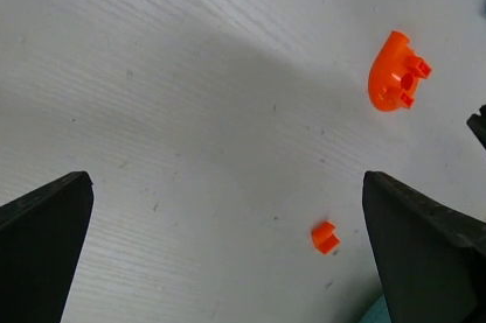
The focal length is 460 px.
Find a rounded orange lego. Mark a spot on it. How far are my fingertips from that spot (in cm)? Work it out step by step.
Where the fingertips would meet: at (223, 182), depth: about 14.9 cm
Rounded orange lego: at (397, 70), depth: about 30.4 cm
Forward = object depth - fingertip depth = 30.4 - 14.9 = 15.5 cm
Right of the fingertips: about 11.0 cm
Down from the fingertips: about -5.8 cm
Distance = sqrt(forward^2 + right^2 + down^2) = sqrt(15.5^2 + 11.0^2 + (-5.8)^2) = 19.9 cm
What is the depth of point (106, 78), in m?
0.212
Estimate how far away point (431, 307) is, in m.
0.097
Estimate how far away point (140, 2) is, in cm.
21.1
